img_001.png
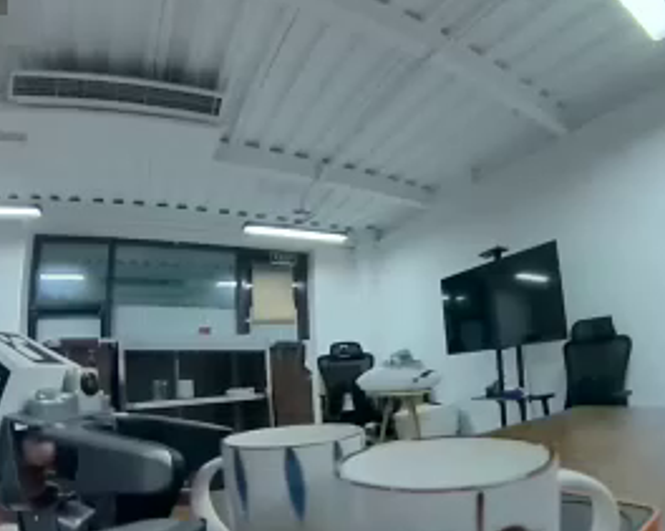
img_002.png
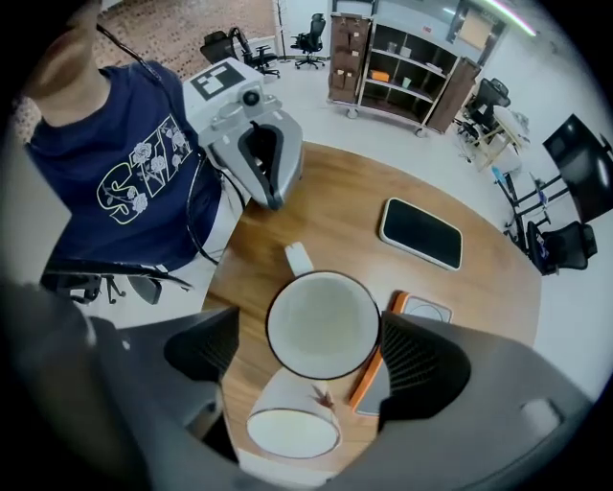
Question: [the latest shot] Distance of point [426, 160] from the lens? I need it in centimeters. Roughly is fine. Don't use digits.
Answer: One hundred fifteen centimetres.

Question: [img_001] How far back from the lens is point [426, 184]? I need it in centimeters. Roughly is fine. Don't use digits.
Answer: Four hundred forty-six centimetres.

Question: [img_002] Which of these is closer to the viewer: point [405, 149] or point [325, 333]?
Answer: Point [325, 333].

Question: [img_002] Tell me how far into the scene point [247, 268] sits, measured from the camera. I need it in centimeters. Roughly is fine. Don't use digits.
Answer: Nineteen centimetres.

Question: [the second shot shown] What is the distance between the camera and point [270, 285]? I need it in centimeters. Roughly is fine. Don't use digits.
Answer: Eighteen centimetres.

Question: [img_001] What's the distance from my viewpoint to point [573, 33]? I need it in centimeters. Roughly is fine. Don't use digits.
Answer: Two hundred twelve centimetres.

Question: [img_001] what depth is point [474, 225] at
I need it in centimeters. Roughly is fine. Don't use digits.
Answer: Three hundred seventy-five centimetres.

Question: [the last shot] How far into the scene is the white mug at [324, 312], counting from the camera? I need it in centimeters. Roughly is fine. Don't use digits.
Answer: Eight centimetres.

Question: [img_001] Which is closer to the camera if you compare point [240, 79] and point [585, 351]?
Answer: Point [585, 351].

